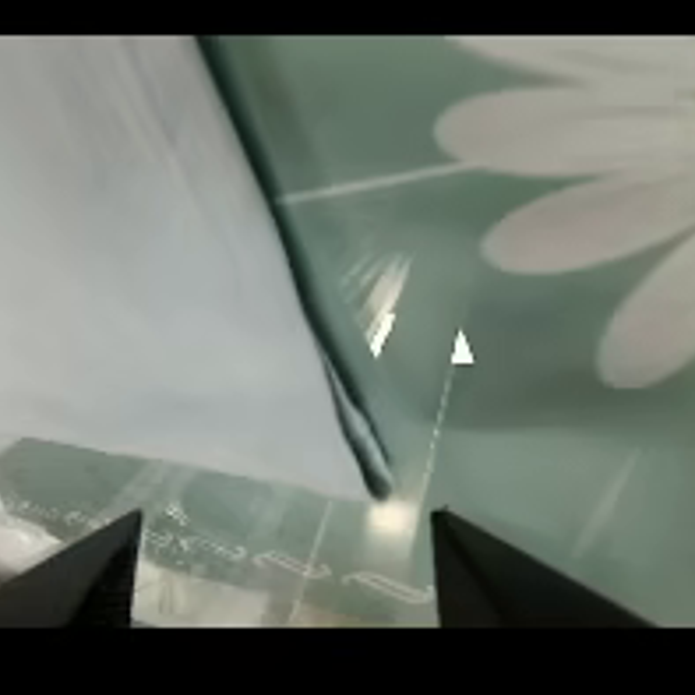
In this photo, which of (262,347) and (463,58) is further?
(262,347)

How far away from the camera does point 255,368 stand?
213 mm

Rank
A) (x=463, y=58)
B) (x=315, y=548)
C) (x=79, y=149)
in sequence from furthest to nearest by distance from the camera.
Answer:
1. (x=315, y=548)
2. (x=79, y=149)
3. (x=463, y=58)

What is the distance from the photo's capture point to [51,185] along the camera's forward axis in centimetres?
20.1

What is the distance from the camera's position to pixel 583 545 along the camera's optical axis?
7.75 inches

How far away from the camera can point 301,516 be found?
253 millimetres

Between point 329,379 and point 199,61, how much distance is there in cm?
8.1

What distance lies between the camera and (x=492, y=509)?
205mm

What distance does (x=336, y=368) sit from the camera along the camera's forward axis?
0.652 feet

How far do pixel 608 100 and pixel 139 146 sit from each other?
3.94 inches

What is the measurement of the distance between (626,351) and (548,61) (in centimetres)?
5.6

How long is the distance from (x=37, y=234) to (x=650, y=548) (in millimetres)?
174

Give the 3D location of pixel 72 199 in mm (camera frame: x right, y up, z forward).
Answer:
(-70, 38, 201)

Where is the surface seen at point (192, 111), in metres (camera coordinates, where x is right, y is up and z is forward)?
(-0.032, 0.049, 0.166)

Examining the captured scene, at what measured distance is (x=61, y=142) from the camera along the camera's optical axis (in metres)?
0.190

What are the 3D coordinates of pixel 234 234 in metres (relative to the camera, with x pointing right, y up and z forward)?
(-0.026, 0.026, 0.184)

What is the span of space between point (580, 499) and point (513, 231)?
70 millimetres

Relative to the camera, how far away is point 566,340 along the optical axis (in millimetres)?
161

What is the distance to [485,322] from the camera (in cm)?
16.7

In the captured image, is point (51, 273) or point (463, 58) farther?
point (51, 273)

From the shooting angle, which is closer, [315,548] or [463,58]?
[463,58]

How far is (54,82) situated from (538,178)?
0.109m

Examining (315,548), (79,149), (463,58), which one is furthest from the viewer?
(315,548)
